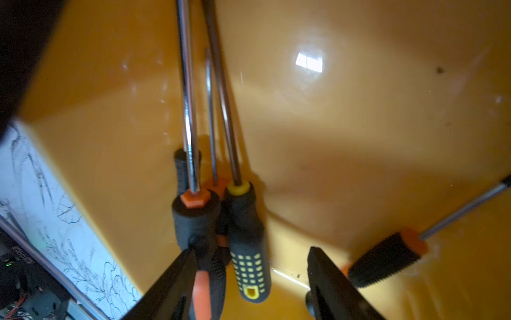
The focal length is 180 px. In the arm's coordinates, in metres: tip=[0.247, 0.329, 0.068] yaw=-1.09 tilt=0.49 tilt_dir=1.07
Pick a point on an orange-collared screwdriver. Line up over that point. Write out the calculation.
Orange-collared screwdriver: pixel (196, 218)
Spot straight below the gripper: (258, 246)
Error right in the picture ≈ -0.027 m
Error up in the picture ≈ 0.022 m
Picture right, in the arm's axes = (cos(yaw), sin(yaw)) = (cos(-1.09), sin(-1.09)) = (0.462, -0.887)
Picture up, in the arm's axes = (-sin(yaw), cos(yaw)) = (0.887, 0.462)
Move = error right * picture right + error up * picture up = -0.027 * (0.462, -0.887) + 0.022 * (0.887, 0.462) = (0.007, 0.034) m
Goal = tip + move = (0.247, 0.329) + (0.007, 0.034) = (0.254, 0.363) m
Distance to move = sqrt(0.007^2 + 0.034^2) = 0.035 m
Lined up before moving (within 0.02 m)? 0.035 >= 0.02, so no
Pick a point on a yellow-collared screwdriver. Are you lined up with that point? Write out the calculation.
Yellow-collared screwdriver: pixel (246, 235)
Spot straight below the gripper: (258, 246)
Error right in the picture ≈ -0.007 m
Error up in the picture ≈ 0.006 m
Picture right, in the arm's axes = (cos(yaw), sin(yaw)) = (cos(-1.09), sin(-1.09)) = (0.462, -0.887)
Picture up, in the arm's axes = (-sin(yaw), cos(yaw)) = (0.887, 0.462)
Move = error right * picture right + error up * picture up = -0.007 * (0.462, -0.887) + 0.006 * (0.887, 0.462) = (0.002, 0.009) m
Goal = tip + move = (0.247, 0.329) + (0.002, 0.009) = (0.249, 0.338) m
Distance to move = sqrt(0.002^2 + 0.009^2) = 0.009 m
Lined up (within 0.02 m)? 0.009 < 0.02, so yes
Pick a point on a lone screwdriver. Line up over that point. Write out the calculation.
Lone screwdriver: pixel (387, 258)
Spot straight below the gripper: (258, 246)
Error right in the picture ≈ 0.069 m
Error up in the picture ≈ 0.001 m
Picture right, in the arm's axes = (cos(yaw), sin(yaw)) = (cos(-1.09), sin(-1.09)) = (0.462, -0.887)
Picture up, in the arm's axes = (-sin(yaw), cos(yaw)) = (0.887, 0.462)
Move = error right * picture right + error up * picture up = 0.069 * (0.462, -0.887) + 0.001 * (0.887, 0.462) = (0.033, -0.061) m
Goal = tip + move = (0.247, 0.329) + (0.033, -0.061) = (0.280, 0.268) m
Distance to move = sqrt(0.033^2 + (-0.061)^2) = 0.069 m
Lined up before moving (within 0.02 m)? 0.069 >= 0.02, so no
